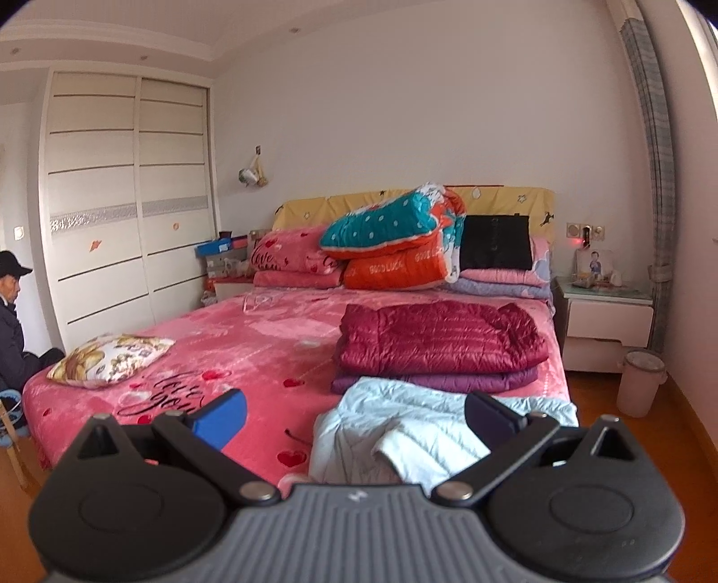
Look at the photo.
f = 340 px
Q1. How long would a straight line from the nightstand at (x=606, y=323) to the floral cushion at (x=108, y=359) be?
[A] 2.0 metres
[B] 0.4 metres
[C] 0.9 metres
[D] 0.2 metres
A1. [A]

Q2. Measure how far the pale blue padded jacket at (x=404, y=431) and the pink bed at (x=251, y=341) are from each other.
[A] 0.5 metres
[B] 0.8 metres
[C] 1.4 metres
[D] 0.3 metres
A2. [B]

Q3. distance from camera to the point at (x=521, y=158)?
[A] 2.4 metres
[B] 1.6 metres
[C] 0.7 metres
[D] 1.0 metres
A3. [B]

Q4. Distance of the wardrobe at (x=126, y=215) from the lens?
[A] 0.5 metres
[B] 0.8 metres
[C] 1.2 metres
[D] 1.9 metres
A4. [D]

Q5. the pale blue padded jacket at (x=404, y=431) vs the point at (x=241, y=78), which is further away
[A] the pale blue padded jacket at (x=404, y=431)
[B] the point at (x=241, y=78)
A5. [B]

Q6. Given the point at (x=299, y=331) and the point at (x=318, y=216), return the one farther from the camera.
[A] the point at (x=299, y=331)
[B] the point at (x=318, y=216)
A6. [B]

